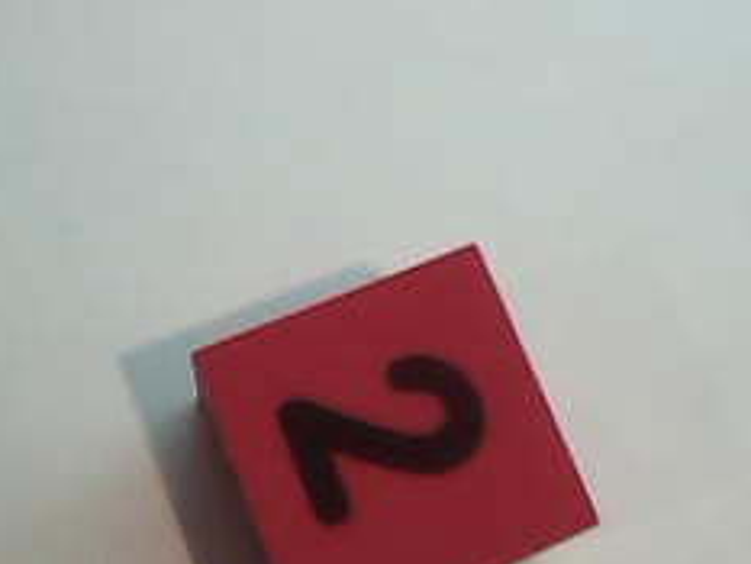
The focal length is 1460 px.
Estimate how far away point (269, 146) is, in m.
0.296
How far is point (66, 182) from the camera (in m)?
0.289
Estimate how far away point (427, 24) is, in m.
0.309
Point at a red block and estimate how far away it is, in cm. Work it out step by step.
Pixel: (398, 456)
Endpoints: (250, 502), (539, 391)
Apparent size = √((539 − 250)² + (502 − 391)²) = 310 px
True size ≈ 4.9 cm
Depth = focal length × true size / apparent size = 1460 × 4.9 / 310 = 23.1 cm
